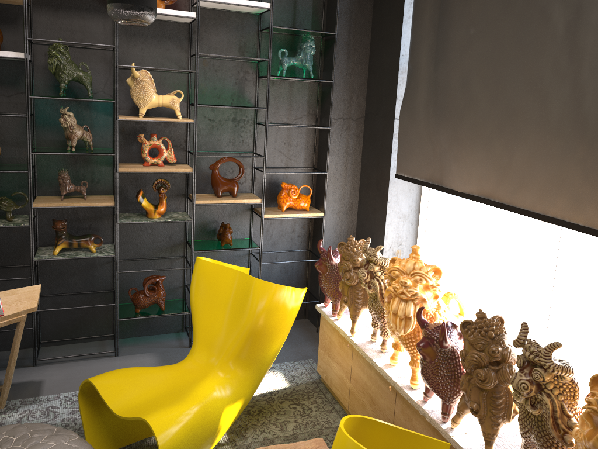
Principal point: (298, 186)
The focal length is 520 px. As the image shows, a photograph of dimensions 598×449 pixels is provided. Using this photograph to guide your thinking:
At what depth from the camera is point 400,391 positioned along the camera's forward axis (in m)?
2.35

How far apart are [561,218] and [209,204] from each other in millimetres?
2197

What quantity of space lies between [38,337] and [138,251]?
0.88 m

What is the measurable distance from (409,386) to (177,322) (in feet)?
6.95

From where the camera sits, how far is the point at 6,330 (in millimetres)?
3250

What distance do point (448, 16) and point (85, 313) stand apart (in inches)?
123

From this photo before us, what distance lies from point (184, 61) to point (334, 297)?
1.92m

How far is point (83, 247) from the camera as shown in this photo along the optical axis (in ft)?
11.2

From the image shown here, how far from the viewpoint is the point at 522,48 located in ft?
8.26

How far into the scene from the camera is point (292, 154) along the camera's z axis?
403 cm

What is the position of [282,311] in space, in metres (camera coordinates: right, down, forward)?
(-0.09, 0.64, 2.65)

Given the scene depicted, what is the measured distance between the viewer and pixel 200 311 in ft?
9.27

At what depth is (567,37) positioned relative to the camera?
89.6 inches

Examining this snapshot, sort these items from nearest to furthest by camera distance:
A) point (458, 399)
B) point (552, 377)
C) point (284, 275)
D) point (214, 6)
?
point (552, 377)
point (458, 399)
point (214, 6)
point (284, 275)

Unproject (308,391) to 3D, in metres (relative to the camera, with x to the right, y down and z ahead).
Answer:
(0.06, 1.28, 3.22)

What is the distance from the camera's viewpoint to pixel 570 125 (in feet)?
7.40

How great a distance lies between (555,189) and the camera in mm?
2336

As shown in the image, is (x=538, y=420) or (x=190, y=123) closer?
(x=538, y=420)

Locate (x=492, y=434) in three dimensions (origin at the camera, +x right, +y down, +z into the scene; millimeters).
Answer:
(693, 888, 1855)

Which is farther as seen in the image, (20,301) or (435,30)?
(435,30)

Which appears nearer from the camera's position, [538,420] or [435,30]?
[538,420]

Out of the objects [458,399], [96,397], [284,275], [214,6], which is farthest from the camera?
[284,275]

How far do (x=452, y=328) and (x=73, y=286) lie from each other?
2670 millimetres
